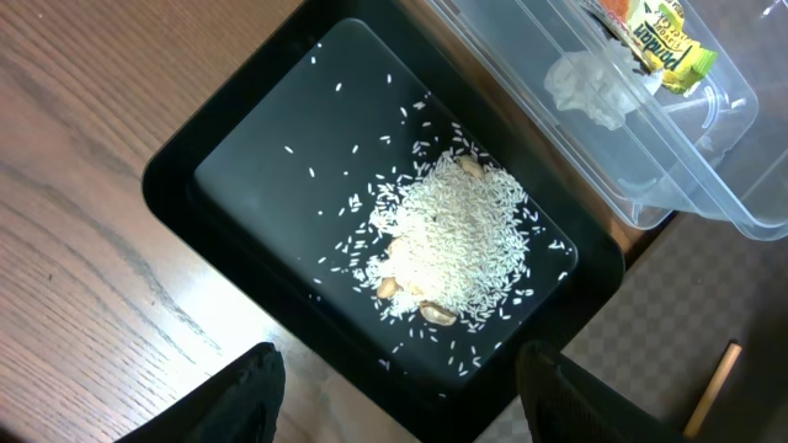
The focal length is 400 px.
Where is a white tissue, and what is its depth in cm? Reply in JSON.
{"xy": [589, 91], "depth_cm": 23.4}
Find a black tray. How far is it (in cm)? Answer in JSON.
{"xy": [230, 190], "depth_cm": 27.0}
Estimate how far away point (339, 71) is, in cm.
27.1
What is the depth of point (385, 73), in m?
0.28
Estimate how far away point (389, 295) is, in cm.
29.0
